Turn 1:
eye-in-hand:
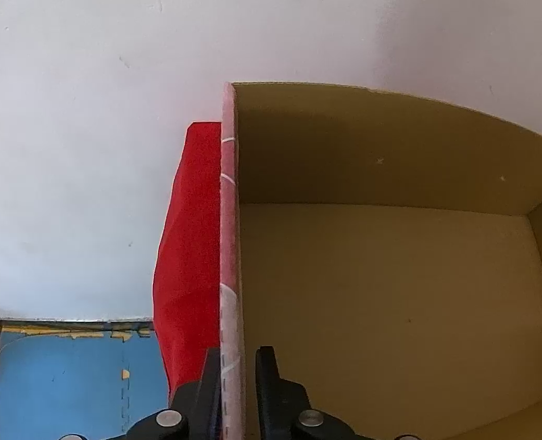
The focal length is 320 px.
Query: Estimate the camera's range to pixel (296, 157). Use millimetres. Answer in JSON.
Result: {"value_mm": 175}
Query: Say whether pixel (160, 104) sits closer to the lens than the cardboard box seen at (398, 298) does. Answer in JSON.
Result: {"value": false}
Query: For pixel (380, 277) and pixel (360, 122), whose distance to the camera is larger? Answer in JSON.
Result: {"value": "pixel (380, 277)"}
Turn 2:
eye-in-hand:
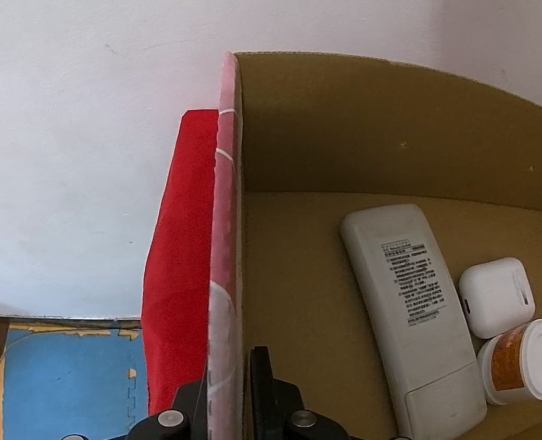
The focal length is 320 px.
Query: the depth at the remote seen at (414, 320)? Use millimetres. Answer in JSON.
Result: {"value_mm": 161}
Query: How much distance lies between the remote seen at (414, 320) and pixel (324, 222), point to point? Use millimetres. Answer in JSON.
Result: {"value_mm": 80}
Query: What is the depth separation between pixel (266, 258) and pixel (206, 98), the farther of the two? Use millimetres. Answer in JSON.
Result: {"value_mm": 66}
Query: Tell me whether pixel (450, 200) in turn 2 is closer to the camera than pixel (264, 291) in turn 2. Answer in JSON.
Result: {"value": false}
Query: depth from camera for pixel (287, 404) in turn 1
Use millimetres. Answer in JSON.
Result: {"value_mm": 75}
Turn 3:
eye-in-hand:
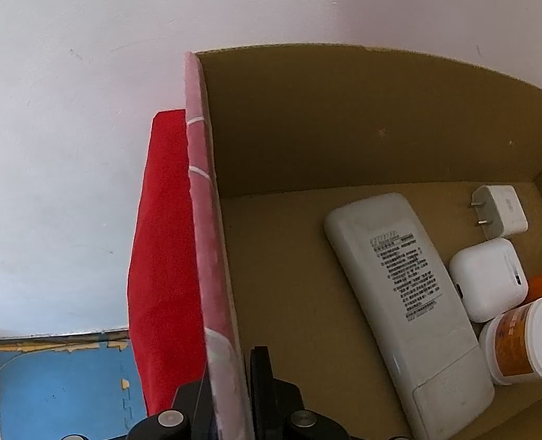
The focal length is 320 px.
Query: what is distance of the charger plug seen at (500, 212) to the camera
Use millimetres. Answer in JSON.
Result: {"value_mm": 197}
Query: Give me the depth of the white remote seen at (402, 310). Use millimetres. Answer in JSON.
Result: {"value_mm": 160}
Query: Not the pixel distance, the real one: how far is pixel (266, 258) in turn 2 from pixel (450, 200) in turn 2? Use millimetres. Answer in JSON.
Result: {"value_mm": 147}
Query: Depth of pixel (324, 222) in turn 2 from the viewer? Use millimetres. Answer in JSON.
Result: {"value_mm": 199}
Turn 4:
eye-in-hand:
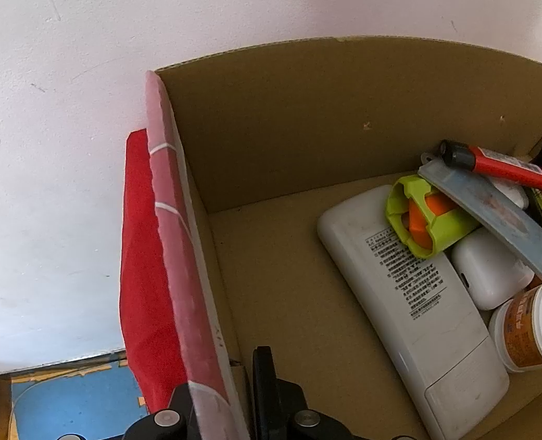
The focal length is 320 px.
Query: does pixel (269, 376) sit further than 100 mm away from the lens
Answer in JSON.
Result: {"value": false}
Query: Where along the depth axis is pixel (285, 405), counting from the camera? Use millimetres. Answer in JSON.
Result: {"value_mm": 72}
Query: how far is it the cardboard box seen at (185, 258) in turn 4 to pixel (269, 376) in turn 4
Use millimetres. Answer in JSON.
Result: {"value_mm": 42}
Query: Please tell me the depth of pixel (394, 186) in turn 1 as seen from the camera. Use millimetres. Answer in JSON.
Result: {"value_mm": 196}
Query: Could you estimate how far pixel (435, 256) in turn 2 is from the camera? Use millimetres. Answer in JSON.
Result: {"value_mm": 181}
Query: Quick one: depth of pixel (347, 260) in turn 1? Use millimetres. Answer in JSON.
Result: {"value_mm": 186}
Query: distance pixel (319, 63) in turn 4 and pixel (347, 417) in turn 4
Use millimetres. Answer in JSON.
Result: {"value_mm": 163}
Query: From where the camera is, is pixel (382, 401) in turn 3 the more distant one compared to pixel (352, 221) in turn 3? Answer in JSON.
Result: {"value": false}
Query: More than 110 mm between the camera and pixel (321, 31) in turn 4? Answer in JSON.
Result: {"value": true}
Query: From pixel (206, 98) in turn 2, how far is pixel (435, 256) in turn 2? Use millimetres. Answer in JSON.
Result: {"value_mm": 209}
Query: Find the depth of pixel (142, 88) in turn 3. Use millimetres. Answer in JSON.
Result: {"value_mm": 244}
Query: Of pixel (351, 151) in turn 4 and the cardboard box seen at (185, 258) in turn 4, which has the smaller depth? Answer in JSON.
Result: {"value": "cardboard box seen at (185, 258) in turn 4"}
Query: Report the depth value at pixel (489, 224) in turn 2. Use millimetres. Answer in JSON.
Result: {"value_mm": 207}
